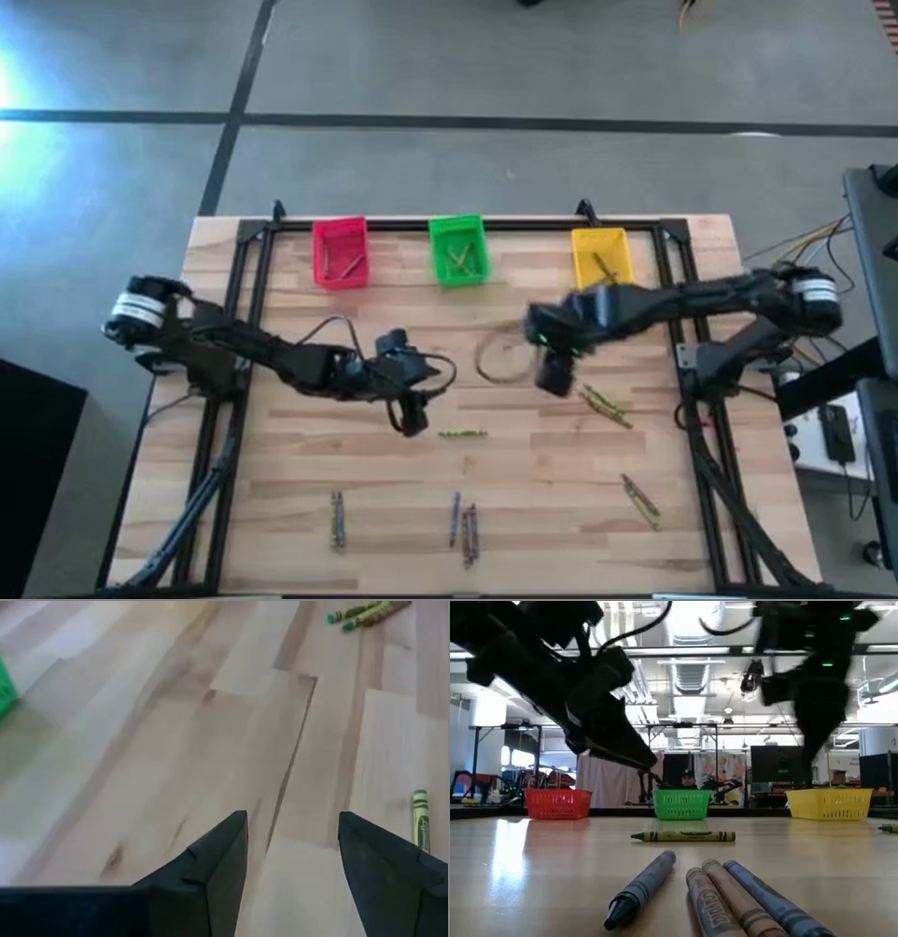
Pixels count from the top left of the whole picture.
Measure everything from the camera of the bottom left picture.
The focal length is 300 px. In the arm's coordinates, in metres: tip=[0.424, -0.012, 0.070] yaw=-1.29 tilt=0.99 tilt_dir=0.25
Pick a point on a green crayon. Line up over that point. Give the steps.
Green crayon: at (419, 820)
Where the gripper would land: (278, 886)
Error right in the image ≈ 0.089 m
Error up in the image ≈ 0.039 m
Image right, in the arm's axes = (cos(yaw), sin(yaw)) = (cos(-1.29), sin(-1.29)) = (0.277, -0.961)
Image up, in the arm's axes = (-sin(yaw), cos(yaw)) = (0.961, 0.277)
Move = error right × image right + error up × image up = 0.089 × (0.277, -0.961) + 0.039 × (0.961, 0.277) = (0.062, -0.075) m
Target = tip + move = (0.424, -0.012) + (0.062, -0.075) = (0.486, -0.087) m
Distance to move = √(0.062² + (-0.075)²) = 0.097 m
Lined up before the move (within 0.02 m)? 0.097 ≥ 0.02, so no
